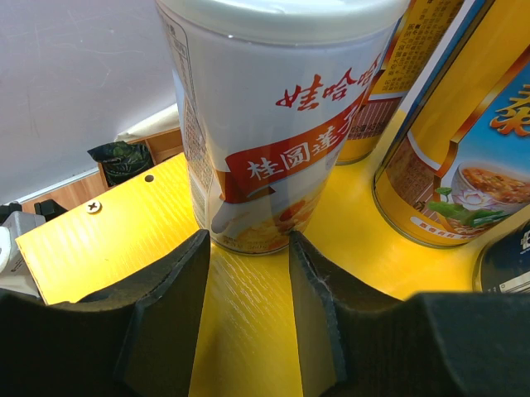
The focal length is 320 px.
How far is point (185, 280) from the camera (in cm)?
10.3
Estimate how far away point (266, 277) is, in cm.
15.5
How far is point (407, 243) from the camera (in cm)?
17.1
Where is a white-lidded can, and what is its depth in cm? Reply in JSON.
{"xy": [273, 80], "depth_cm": 7.2}
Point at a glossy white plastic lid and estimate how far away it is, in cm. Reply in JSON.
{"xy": [306, 22], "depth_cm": 6.2}
